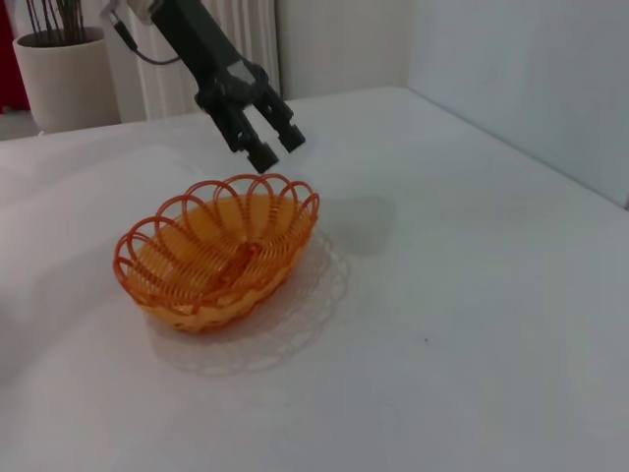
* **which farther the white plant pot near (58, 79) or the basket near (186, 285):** The white plant pot.
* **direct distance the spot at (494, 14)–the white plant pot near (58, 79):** 167.2 cm.
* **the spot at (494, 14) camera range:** 65.1 cm.
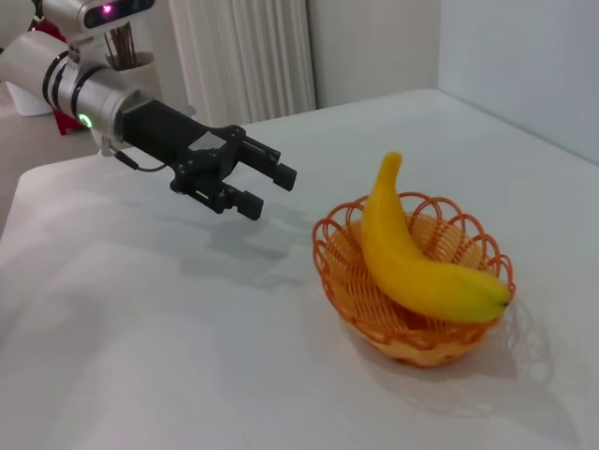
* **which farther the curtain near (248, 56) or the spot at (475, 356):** The curtain near (248, 56).
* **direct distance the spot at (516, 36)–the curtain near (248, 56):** 136.6 cm.
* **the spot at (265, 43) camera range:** 191.8 cm.
